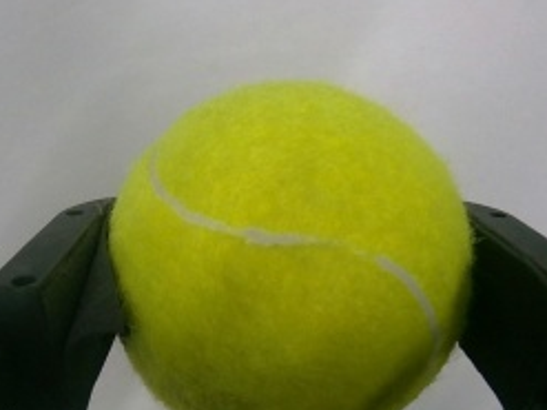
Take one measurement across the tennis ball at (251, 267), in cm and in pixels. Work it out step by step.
Physical span ≈ 5.7 cm
Edge pixels: (116, 267), (468, 267)
Span in pixels = 468 − 116 = 352 px
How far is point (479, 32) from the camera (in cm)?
17.4
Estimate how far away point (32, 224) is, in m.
0.169
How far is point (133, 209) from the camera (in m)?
0.076
